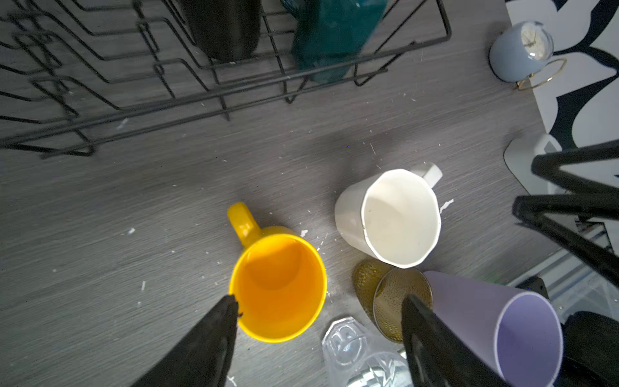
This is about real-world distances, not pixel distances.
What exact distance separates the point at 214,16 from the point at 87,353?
33.5 centimetres

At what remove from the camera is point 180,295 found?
0.24 m

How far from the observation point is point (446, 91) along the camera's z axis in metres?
0.37

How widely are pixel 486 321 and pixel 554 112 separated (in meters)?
0.49

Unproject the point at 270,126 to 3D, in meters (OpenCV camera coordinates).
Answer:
(-0.062, -0.073, 0.287)

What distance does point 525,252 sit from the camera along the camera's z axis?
0.38m

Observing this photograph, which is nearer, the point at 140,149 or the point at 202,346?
the point at 202,346

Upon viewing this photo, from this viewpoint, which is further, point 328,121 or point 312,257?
point 328,121

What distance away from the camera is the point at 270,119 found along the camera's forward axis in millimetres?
287

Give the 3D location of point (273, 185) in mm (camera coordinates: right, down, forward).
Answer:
(-57, 1, 281)

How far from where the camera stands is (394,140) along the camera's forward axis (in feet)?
1.09

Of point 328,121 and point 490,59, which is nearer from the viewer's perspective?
point 328,121

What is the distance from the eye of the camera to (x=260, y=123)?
28.3 centimetres

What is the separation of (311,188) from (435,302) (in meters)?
0.20

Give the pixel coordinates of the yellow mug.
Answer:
(278, 288)

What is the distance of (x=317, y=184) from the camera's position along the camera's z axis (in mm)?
296

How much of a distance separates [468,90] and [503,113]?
8.5 cm

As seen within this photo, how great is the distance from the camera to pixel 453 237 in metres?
0.34
